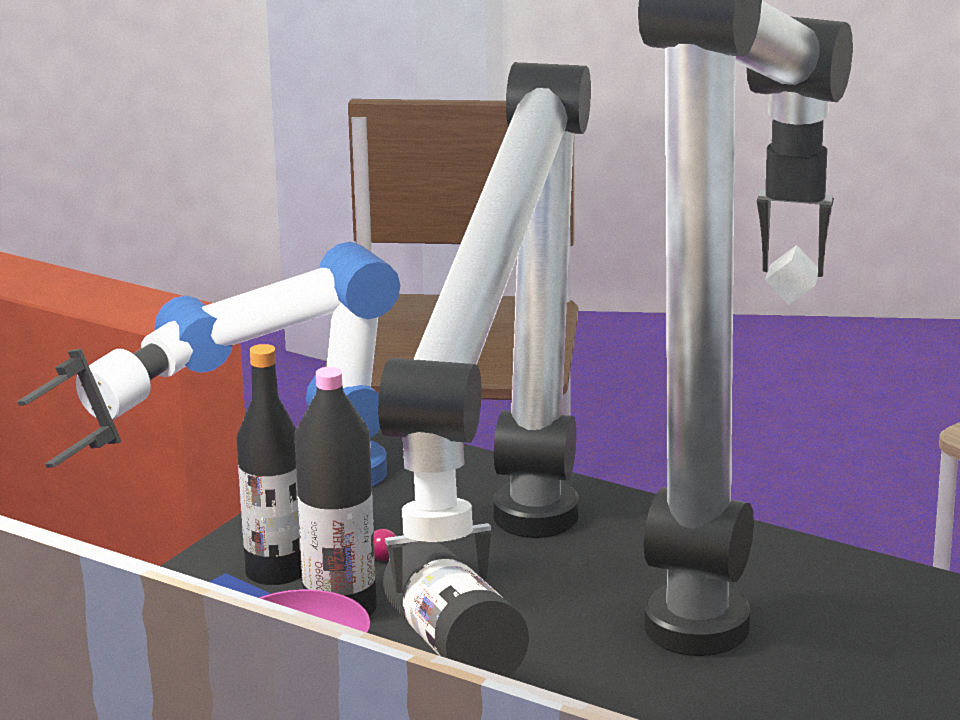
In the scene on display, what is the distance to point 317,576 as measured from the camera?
266.3 cm

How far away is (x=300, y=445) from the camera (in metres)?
2.606

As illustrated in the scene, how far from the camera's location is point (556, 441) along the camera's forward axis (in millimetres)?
2830

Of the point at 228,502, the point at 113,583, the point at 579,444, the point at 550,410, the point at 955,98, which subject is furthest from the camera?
the point at 955,98

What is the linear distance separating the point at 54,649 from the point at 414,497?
37.10 inches

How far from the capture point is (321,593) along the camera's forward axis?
2653mm

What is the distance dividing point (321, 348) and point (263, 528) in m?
2.446

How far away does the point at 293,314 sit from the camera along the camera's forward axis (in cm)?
293.8

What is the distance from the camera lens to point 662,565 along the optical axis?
102.38 inches

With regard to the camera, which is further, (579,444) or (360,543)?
(579,444)

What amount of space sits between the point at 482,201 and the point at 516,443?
386 mm

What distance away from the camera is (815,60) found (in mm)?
2604

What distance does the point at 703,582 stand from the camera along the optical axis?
259.0 centimetres

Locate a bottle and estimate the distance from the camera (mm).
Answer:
(335, 495), 2613 mm

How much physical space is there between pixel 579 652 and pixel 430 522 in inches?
14.01

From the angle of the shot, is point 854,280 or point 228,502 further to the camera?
point 854,280

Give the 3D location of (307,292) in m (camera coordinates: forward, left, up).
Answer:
(2.926, 0.224, 0.088)

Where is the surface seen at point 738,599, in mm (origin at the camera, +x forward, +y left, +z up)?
(2652, -305, -282)
